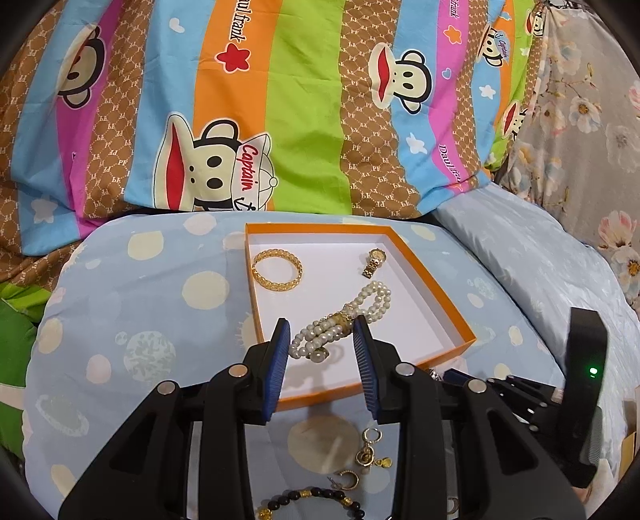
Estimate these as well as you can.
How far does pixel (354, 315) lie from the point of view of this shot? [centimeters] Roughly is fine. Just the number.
14

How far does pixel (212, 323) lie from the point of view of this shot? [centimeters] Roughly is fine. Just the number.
21

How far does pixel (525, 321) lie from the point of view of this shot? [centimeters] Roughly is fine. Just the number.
29

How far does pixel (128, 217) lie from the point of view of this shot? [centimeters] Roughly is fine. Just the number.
30

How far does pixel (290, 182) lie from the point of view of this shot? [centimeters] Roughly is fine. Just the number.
42

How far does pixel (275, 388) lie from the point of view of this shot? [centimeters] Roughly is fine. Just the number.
8

